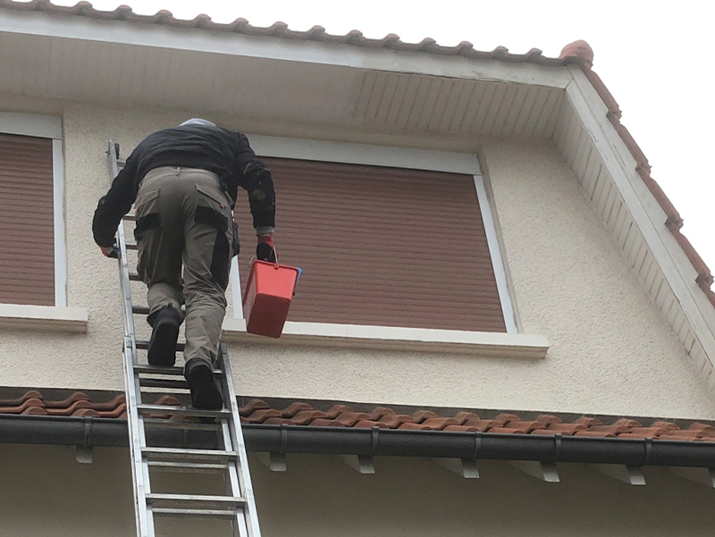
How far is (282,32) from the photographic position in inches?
299

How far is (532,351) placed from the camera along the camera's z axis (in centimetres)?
686

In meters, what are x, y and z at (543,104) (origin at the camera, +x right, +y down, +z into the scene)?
(1.33, -1.17, 8.03)

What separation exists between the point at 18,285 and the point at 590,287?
3.60m

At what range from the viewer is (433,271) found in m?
7.36

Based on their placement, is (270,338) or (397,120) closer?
(270,338)

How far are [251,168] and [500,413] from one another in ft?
6.45

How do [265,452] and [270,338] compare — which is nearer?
[265,452]

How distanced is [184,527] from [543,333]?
2.81m

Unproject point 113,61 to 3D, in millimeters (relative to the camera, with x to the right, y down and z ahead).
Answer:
(-1607, -1368, 7430)

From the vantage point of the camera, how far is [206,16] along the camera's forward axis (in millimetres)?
7523

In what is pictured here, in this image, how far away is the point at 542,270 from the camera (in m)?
7.39

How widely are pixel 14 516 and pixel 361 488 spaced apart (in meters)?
1.65

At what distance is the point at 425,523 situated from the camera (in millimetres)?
5547

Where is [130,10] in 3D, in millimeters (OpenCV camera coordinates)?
(-1500, -1703, 7422)

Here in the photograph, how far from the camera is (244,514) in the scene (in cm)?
473

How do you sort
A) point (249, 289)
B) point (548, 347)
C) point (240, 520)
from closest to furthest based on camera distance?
point (240, 520)
point (249, 289)
point (548, 347)

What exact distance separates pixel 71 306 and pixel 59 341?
0.82 ft

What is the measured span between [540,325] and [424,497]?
6.01 ft

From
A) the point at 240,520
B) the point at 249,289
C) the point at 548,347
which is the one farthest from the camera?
the point at 548,347

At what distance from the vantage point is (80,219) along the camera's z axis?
688 centimetres

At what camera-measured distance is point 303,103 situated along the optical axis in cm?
782

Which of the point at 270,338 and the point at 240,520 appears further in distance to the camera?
the point at 270,338
